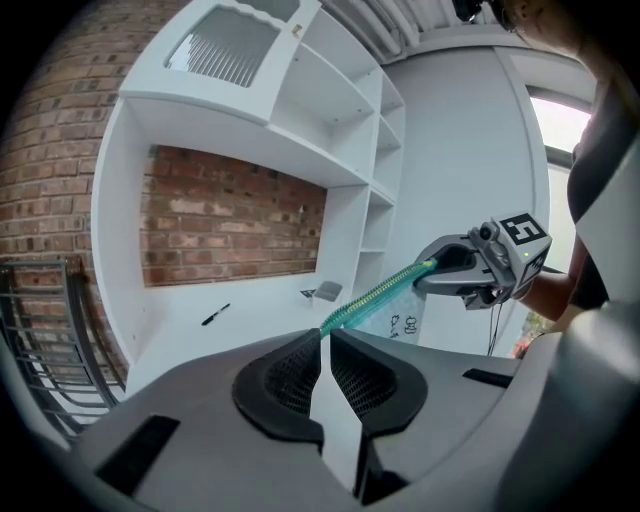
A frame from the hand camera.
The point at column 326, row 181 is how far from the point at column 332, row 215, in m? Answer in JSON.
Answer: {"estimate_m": 0.151}
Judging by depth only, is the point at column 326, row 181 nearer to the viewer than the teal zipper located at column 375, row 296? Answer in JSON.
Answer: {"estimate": false}
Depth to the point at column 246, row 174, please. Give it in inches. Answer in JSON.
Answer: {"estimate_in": 19.8}
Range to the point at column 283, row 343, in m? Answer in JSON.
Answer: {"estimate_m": 0.080}
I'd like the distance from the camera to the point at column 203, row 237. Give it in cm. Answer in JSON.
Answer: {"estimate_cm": 45.6}
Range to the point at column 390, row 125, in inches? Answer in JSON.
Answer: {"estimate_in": 26.7}
